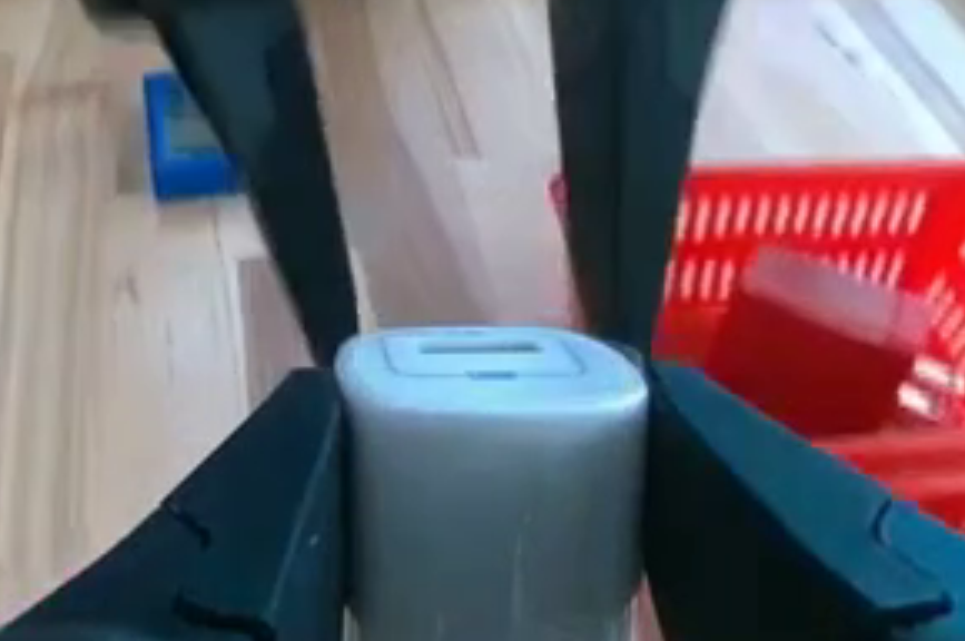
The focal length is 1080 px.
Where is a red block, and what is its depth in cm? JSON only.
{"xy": [819, 342], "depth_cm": 32.8}
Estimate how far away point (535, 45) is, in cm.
51.1
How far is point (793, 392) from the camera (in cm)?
34.2
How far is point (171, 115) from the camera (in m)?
0.43
